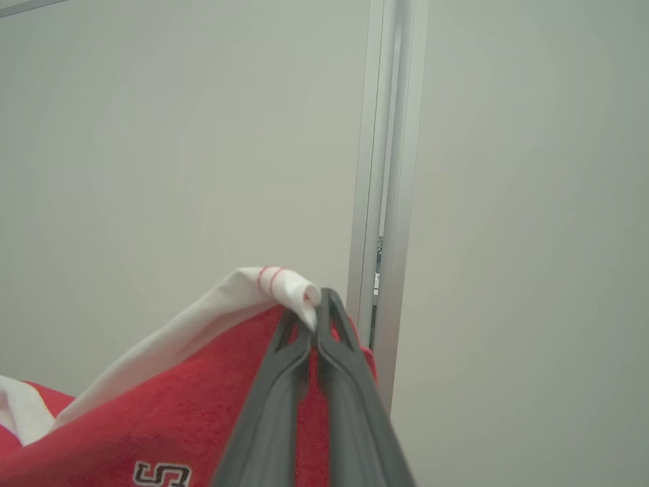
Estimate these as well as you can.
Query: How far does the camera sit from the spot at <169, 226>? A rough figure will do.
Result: 51 centimetres
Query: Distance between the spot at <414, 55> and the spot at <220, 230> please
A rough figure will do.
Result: 35 centimetres
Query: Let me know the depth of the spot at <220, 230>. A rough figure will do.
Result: 50 centimetres
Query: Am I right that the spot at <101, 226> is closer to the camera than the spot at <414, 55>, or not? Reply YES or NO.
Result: NO
